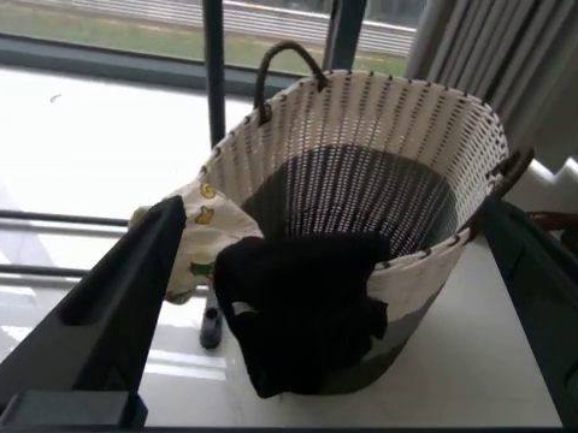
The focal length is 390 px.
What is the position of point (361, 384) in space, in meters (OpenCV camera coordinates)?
(0.132, 0.303, 0.695)

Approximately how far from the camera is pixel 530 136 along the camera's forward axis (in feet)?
3.609

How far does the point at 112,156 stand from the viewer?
3.479 feet

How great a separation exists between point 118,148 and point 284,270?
3.070 ft

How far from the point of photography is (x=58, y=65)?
4.202 feet

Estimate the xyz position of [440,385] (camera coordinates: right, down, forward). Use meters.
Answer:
(0.299, 0.335, 0.756)

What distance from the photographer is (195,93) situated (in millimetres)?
1297

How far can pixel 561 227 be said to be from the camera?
0.888 m

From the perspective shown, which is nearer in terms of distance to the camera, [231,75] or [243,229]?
[243,229]

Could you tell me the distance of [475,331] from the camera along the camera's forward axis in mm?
838

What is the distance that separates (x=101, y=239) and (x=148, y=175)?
22.6 centimetres

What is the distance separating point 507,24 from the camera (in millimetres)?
880

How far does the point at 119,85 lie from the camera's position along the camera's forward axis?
4.165 feet

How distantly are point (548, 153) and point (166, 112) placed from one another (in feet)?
3.890

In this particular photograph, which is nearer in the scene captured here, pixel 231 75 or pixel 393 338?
pixel 393 338

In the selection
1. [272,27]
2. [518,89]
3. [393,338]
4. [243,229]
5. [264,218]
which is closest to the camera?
[243,229]

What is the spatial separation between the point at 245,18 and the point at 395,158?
2.580ft

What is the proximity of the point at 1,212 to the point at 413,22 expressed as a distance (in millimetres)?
1206

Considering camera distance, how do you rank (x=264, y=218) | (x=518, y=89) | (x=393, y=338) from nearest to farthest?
(x=393, y=338)
(x=264, y=218)
(x=518, y=89)

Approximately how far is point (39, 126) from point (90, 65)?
30.2cm

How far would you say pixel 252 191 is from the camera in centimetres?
60.4

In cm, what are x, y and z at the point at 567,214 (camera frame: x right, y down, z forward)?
(65.3, -0.4, 88.2)

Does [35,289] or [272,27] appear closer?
[35,289]
